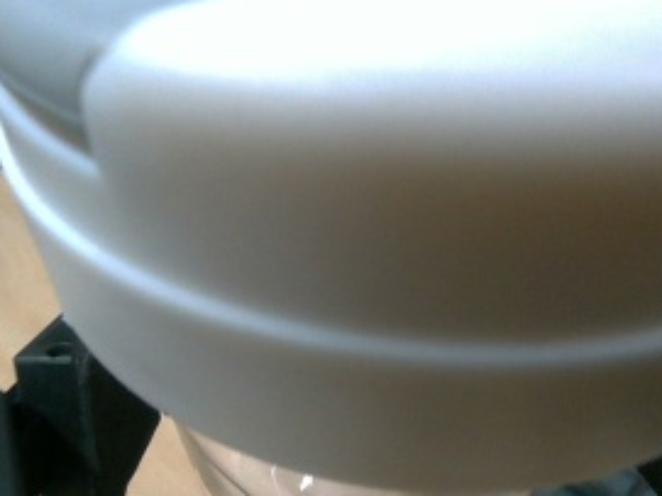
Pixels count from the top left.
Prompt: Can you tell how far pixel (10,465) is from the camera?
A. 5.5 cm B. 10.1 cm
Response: A

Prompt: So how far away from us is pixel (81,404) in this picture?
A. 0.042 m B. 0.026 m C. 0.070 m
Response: C

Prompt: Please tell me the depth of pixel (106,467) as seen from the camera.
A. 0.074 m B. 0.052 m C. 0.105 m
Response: A

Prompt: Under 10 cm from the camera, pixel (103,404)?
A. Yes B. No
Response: A

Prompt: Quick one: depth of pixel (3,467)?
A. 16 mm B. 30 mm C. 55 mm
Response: C

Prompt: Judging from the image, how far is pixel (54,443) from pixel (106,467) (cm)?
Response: 0.8 cm

